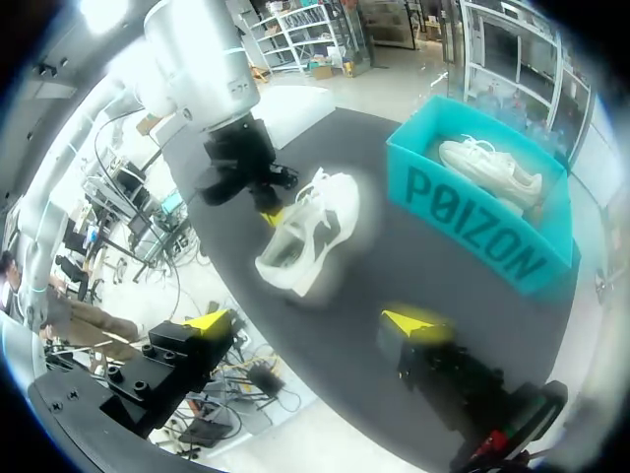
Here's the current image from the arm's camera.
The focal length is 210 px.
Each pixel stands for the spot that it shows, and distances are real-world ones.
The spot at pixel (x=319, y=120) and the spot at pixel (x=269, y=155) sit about 54.6 centimetres from each other.
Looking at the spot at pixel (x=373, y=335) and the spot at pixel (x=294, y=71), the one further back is the spot at pixel (x=294, y=71).
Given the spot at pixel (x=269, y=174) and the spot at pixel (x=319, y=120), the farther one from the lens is the spot at pixel (x=319, y=120).
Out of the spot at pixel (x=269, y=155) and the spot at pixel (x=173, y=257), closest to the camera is the spot at pixel (x=269, y=155).
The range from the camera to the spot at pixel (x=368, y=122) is 59.8 centimetres.
